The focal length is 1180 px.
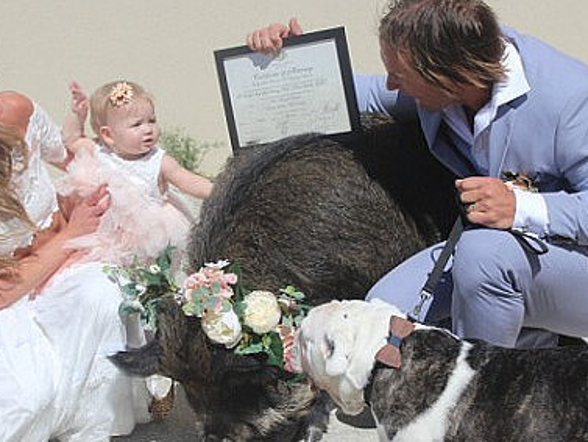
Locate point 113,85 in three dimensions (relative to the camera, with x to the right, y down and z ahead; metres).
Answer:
(-0.73, -0.55, 4.75)

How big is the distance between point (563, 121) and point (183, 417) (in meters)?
1.87

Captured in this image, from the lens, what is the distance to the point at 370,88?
14.5 ft

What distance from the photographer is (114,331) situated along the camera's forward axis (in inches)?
163

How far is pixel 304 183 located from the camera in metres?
4.13

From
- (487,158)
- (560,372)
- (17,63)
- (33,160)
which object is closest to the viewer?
(560,372)

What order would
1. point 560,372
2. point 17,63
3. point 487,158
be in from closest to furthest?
point 560,372 < point 487,158 < point 17,63

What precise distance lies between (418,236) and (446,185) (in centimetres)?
22

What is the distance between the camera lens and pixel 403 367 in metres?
3.13

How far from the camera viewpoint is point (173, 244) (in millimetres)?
4429

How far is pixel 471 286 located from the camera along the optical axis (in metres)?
3.52

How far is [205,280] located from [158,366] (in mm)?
391

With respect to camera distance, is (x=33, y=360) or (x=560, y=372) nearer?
(x=560, y=372)

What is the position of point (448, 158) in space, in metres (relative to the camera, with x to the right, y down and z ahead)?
(0.51, -0.21, 3.95)

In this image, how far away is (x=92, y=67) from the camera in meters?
8.44

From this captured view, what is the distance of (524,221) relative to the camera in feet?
11.3

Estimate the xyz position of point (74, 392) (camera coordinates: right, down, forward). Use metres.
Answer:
(-0.78, 0.61, 4.14)

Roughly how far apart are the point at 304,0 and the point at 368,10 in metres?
0.47

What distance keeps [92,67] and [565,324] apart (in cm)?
544

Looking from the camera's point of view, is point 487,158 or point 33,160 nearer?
point 487,158

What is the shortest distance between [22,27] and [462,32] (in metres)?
5.50

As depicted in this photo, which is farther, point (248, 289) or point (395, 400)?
point (248, 289)

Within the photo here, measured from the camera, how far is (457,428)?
307 centimetres
